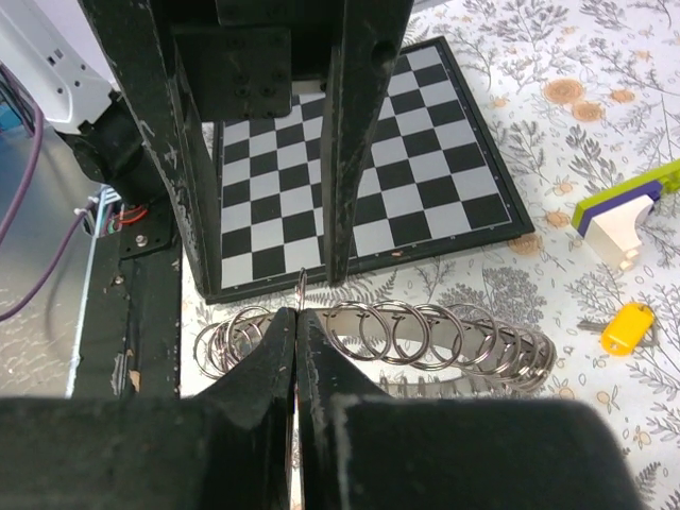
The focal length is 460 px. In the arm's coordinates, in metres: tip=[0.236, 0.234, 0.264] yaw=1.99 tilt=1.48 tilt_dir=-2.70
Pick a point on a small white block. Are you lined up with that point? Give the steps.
Small white block: at (612, 238)
Spot straight below the gripper: (396, 464)
Offset right in the picture ≈ 0.196 m
Offset up in the picture ≈ 0.152 m
Picture right, in the arm's axes = (cos(yaw), sin(yaw)) = (cos(1.99), sin(1.99)) = (-0.407, 0.913)
Picture up, in the arm's axes = (-sin(yaw), cos(yaw)) = (-0.913, -0.407)
Move = offset right * picture right + offset up * picture up = 0.196 * (-0.407, 0.913) + 0.152 * (-0.913, -0.407) = (-0.219, 0.117) m
Goal = tip + move = (0.236, 0.234) + (-0.219, 0.117) = (0.017, 0.351) m
Distance to move = sqrt((-0.219)^2 + 0.117^2) = 0.248 m
Lined up (within 0.02 m)? 0.248 >= 0.02, so no
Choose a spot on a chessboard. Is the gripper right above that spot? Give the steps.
Chessboard: at (440, 206)
Spot straight below the gripper: (396, 464)
Offset right in the picture ≈ 0.072 m
Offset up in the picture ≈ 0.224 m
Picture right, in the arm's axes = (cos(yaw), sin(yaw)) = (cos(1.99), sin(1.99)) = (-0.407, 0.913)
Picture up, in the arm's axes = (-sin(yaw), cos(yaw)) = (-0.913, -0.407)
Move = offset right * picture right + offset up * picture up = 0.072 * (-0.407, 0.913) + 0.224 * (-0.913, -0.407) = (-0.234, -0.025) m
Goal = tip + move = (0.236, 0.234) + (-0.234, -0.025) = (0.002, 0.209) m
Distance to move = sqrt((-0.234)^2 + (-0.025)^2) = 0.235 m
Lined up (within 0.02 m)? 0.235 >= 0.02, so no
